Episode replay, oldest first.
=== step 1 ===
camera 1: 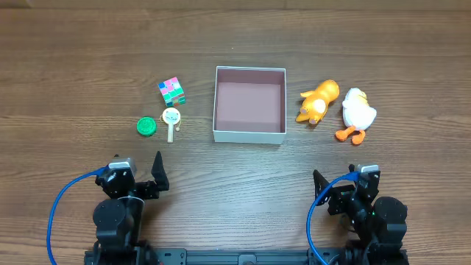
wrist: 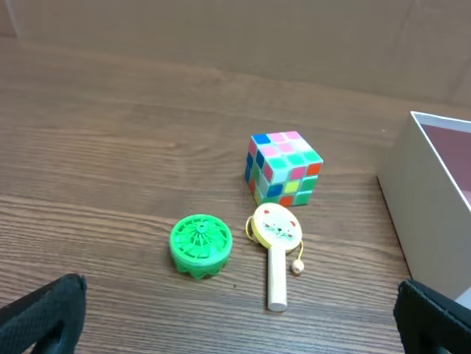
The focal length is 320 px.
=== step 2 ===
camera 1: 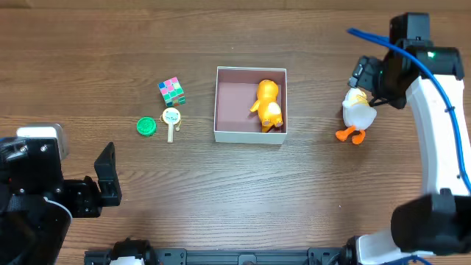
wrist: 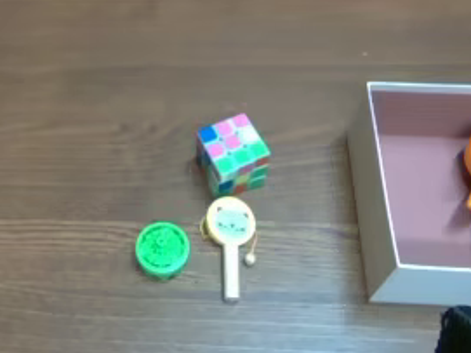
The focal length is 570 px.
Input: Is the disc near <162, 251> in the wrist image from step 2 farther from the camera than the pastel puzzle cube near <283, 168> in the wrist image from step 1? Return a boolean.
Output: true
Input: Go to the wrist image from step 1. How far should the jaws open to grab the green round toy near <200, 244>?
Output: approx. 5.0 centimeters
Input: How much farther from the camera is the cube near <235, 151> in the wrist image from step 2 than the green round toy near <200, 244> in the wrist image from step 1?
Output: 29.7 centimeters
